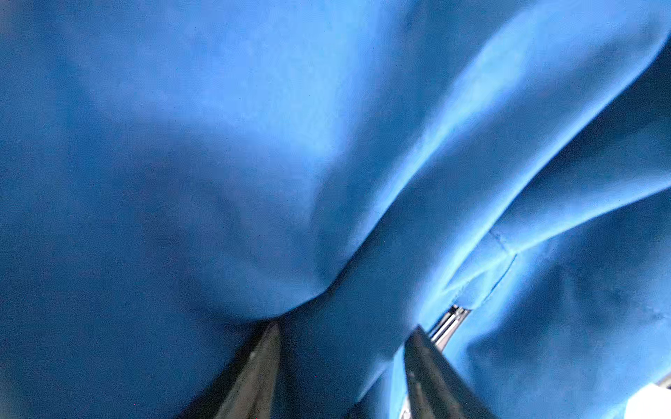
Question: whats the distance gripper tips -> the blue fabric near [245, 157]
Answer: 7.4 cm

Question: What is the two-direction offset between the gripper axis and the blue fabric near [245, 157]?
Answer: 2.7 cm to the left, 6.8 cm up

